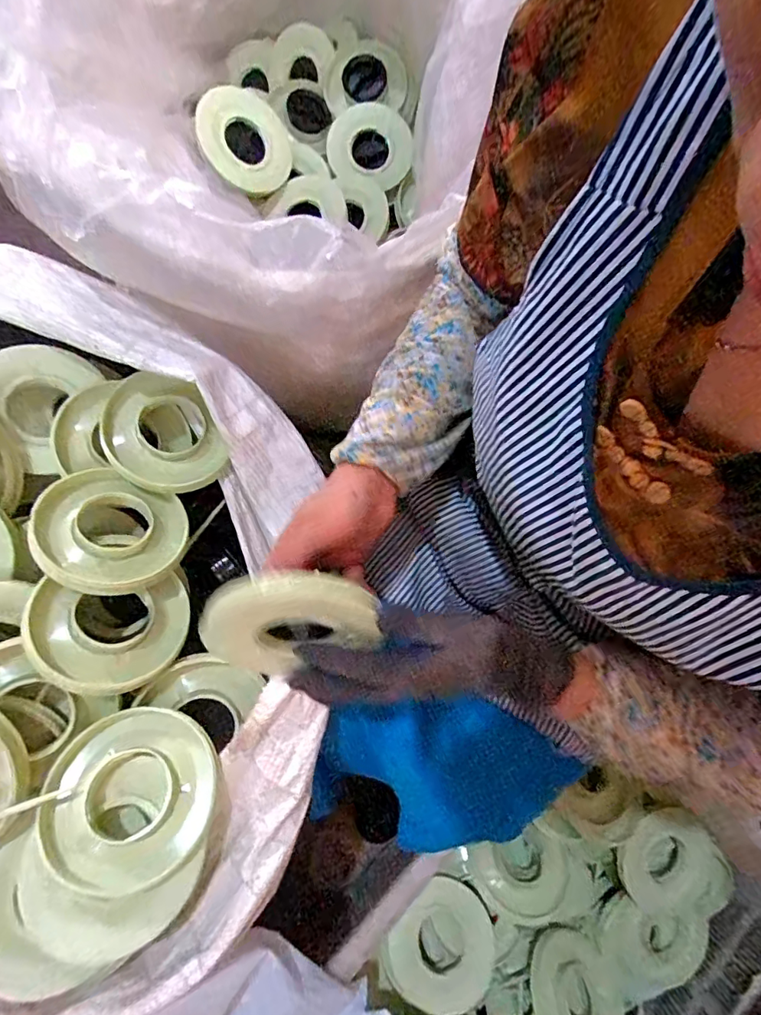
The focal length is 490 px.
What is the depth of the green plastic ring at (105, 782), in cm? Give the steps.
Opposite edges: (128, 709), (128, 895)
True size ~ 15.2 cm
Size in pixels = 895 - 709 = 186 px
Depth = focal length * true size / size in pixels = 490 * 15.2 / 186 = 40.0 cm
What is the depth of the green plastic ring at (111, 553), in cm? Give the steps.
Opposite edges: (27, 532), (189, 532)
True size ~ 15.6 cm
Size in pixels = 189 - 27 = 162 px
Depth = focal length * true size / size in pixels = 490 * 15.6 / 162 = 47.2 cm
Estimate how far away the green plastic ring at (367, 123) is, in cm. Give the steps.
Opposite edges: (384, 104), (385, 192)
True size ~ 13.5 cm
Size in pixels = sqrt((385 - 384)**2 + (192 - 104)**2) = 88 px
Depth = focal length * true size / size in pixels = 490 * 13.5 / 88 = 75.2 cm
